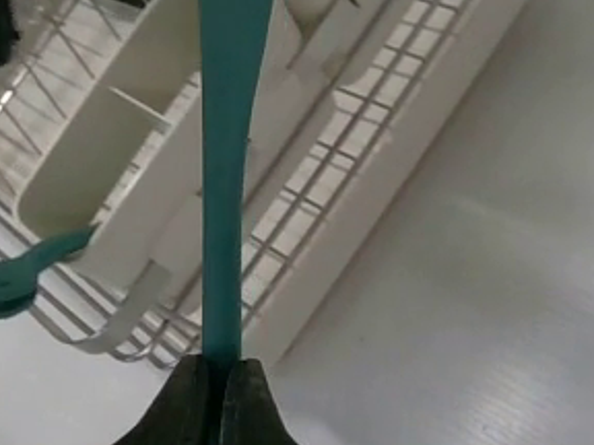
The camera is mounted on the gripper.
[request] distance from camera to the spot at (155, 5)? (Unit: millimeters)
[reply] About 310mm.
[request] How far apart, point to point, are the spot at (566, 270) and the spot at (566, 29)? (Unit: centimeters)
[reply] The distance is about 13.7cm.
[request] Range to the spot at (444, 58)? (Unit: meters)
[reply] Looks like 0.408m.
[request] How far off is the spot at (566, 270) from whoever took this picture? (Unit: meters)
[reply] I'd say 0.379m.
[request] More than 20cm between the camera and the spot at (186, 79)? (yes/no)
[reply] Yes
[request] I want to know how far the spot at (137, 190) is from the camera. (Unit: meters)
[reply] Roughly 0.282m from the viewpoint.
